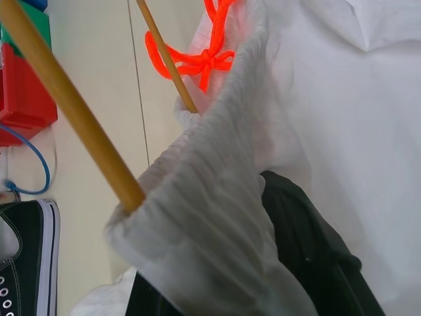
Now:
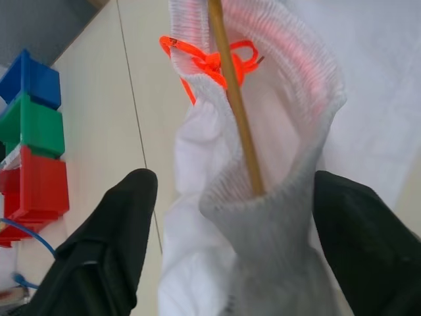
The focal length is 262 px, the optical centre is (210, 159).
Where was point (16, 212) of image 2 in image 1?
[1, 113]
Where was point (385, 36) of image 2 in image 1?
out of view
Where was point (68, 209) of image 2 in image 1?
[56, 118]
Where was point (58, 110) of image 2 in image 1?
[45, 13]
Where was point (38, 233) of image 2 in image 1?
[28, 140]
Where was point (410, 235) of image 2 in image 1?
on the gripper
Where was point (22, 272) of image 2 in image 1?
[12, 180]
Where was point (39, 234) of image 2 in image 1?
[30, 140]
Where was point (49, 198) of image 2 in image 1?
[35, 104]
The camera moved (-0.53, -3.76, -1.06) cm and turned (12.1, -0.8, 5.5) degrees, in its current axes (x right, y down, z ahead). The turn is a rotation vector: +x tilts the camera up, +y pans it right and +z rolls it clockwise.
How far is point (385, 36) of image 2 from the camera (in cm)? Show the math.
Same point in image 1: out of view, so can't triangulate
Estimated depth ≈ 20.5 cm
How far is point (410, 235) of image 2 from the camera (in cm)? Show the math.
Same point in image 1: it moves with the camera, so can't triangulate
Estimated depth ≈ 6.0 cm
